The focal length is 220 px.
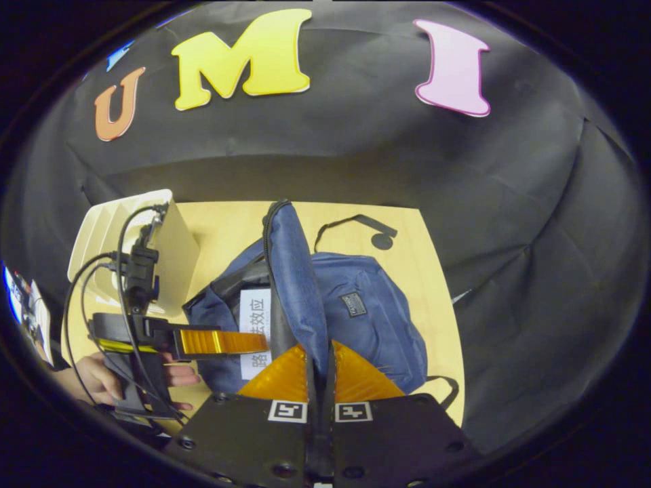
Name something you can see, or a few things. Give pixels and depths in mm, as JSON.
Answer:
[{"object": "counter", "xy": [426, 271], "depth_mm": 517}, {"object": "schoolbag", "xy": [363, 318], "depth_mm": 345}]

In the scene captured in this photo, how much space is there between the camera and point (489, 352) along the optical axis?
66.7cm

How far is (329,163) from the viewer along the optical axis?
52.2cm

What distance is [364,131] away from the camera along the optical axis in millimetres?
436

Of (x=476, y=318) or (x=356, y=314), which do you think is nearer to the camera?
(x=356, y=314)

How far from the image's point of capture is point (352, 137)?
0.45 m

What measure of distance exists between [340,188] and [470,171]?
36.7cm

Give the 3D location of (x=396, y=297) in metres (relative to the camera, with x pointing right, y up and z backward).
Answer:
(0.129, -0.106, -0.378)

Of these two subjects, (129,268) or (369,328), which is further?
(369,328)

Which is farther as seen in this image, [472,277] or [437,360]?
[472,277]

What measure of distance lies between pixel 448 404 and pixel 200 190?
0.92m

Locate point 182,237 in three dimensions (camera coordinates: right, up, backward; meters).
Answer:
(-0.326, 0.025, -0.436)

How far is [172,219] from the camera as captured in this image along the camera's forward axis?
39.2 centimetres

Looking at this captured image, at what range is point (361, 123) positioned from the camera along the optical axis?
1.378ft

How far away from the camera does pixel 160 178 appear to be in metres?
0.55

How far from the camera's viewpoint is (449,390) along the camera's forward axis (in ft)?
1.01

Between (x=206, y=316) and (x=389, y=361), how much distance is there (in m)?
0.36

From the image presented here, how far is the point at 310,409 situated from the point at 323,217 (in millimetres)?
583
